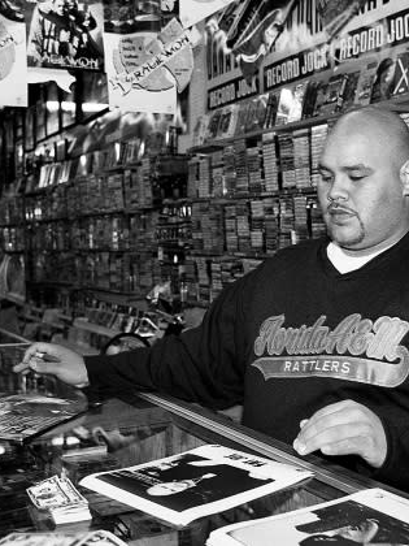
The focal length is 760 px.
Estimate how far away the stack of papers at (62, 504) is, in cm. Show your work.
Edge pixels: (42, 480), (80, 523)
Real span ≈ 8.8 cm
Span in the image = √((80 - 42)² + (523 - 480)²) = 57 px
Distance from the camera = focal length · real span / span in the image = 760 · 8.8 / 57 = 117.3 cm
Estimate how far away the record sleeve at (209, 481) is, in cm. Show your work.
Edge pixels: (79, 484), (311, 475)
Real span ≈ 37.5 cm
Span in the image = √((311 - 79)² + (484 - 475)²) = 232 px
Distance from the camera = focal length · real span / span in the image = 760 · 37.5 / 232 = 122.8 cm
